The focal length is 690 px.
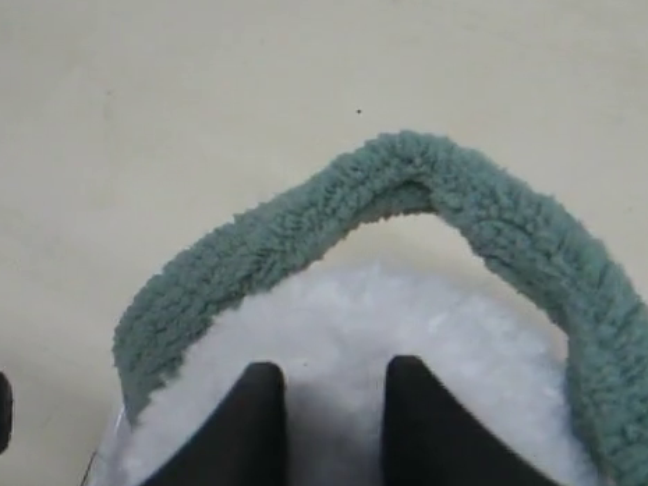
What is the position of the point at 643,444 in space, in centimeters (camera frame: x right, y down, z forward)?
(5.2, 3.3, 11.4)

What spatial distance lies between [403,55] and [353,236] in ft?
0.333

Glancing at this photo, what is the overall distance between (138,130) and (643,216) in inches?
10.20

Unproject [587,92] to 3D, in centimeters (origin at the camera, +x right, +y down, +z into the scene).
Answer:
(12.6, -7.2, 33.4)

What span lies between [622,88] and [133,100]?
0.835ft

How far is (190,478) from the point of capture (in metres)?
0.077

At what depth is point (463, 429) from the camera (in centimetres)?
9.0

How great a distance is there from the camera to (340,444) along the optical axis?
12.2cm

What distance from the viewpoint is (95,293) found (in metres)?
0.355

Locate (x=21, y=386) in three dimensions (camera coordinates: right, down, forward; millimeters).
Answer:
(-153, 73, 347)

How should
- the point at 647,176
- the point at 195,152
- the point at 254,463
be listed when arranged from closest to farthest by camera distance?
1. the point at 254,463
2. the point at 647,176
3. the point at 195,152

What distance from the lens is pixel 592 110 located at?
33.1 cm

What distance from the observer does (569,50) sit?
1.124 ft

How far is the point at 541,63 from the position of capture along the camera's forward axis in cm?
34.3

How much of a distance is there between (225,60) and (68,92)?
95 millimetres

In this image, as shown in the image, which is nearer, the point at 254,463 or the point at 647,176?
the point at 254,463

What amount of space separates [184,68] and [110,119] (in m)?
0.050

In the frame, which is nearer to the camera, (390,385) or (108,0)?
(390,385)

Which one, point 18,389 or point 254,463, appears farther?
point 18,389

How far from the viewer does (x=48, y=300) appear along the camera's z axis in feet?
1.177

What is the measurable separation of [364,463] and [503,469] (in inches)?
1.75

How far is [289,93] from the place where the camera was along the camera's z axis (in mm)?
368

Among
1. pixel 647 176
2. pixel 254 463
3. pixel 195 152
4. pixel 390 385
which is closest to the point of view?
pixel 254 463
